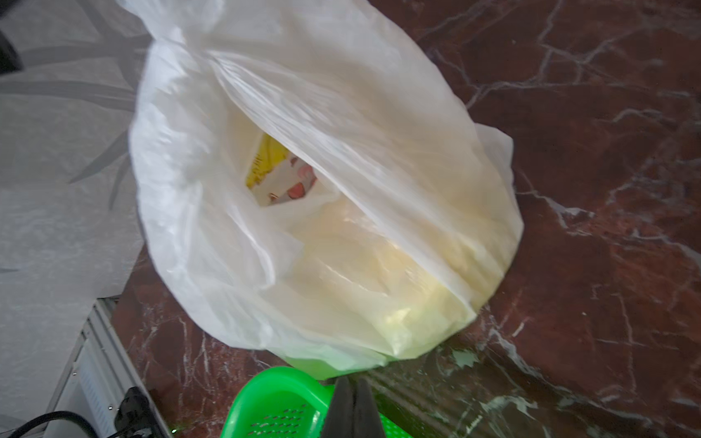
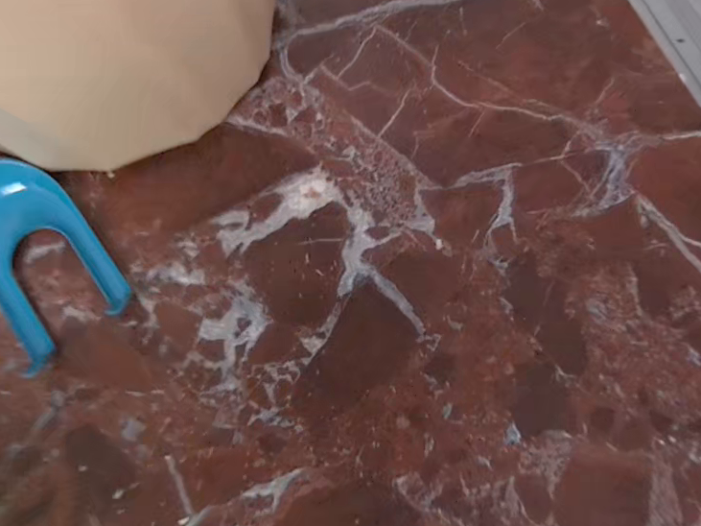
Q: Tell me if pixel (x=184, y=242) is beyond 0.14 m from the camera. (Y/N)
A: Y.
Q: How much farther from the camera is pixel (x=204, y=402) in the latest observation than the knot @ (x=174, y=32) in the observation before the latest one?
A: 0.096 m.
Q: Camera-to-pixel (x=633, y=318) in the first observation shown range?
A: 0.209 m.
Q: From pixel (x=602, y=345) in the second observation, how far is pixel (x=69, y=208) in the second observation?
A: 0.206 m.
